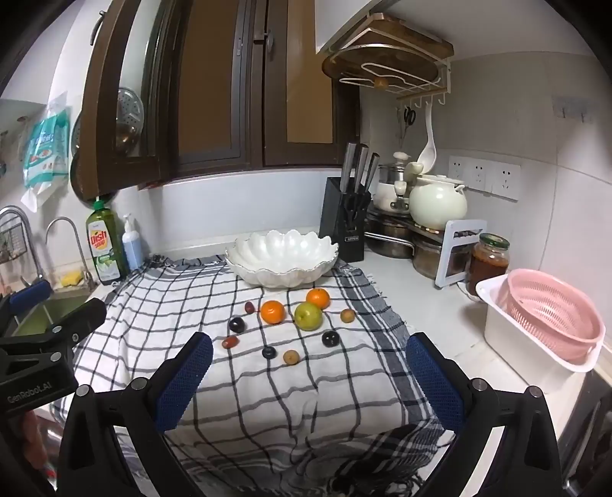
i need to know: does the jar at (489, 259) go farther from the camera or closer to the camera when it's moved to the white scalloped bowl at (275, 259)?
farther
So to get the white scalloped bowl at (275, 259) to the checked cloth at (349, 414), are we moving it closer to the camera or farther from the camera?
closer
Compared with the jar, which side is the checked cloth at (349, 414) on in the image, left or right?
left
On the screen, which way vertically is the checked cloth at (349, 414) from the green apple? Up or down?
down
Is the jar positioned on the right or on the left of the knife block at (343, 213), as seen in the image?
right
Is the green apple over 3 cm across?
yes
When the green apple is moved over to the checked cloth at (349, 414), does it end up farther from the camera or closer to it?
closer
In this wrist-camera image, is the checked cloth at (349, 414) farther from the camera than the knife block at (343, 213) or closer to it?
closer
